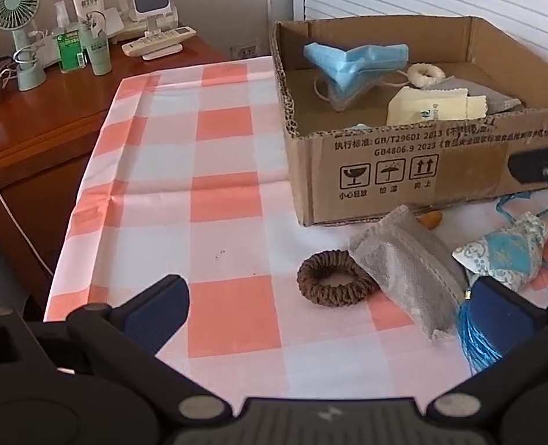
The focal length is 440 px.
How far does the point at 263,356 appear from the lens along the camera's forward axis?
243mm

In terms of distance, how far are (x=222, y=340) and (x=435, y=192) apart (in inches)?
7.00

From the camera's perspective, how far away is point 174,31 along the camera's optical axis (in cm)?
73.2

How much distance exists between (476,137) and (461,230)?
0.070 m

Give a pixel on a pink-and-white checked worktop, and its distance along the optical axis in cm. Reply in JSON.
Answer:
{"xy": [218, 170], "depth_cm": 37.0}

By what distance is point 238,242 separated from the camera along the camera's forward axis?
0.308 metres

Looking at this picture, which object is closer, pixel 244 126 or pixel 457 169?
pixel 457 169

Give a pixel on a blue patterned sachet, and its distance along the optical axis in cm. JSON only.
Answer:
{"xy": [507, 252], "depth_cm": 24.4}

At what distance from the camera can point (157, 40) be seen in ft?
2.316

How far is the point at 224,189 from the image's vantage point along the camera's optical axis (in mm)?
351

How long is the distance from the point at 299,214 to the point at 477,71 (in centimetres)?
32.2

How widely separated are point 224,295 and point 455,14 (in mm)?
632

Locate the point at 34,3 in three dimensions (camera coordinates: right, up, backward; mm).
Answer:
(-438, 366, -615)

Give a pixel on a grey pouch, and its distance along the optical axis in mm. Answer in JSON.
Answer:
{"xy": [408, 269], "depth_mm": 245}

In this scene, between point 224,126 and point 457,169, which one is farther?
point 224,126

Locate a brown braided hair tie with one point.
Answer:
[336, 282]

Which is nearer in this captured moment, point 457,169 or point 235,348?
point 235,348

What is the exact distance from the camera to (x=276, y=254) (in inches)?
11.74

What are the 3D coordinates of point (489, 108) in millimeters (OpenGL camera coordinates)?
(197, 103, -357)

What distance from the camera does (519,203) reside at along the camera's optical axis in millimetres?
309

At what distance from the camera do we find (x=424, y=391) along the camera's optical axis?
21.4cm
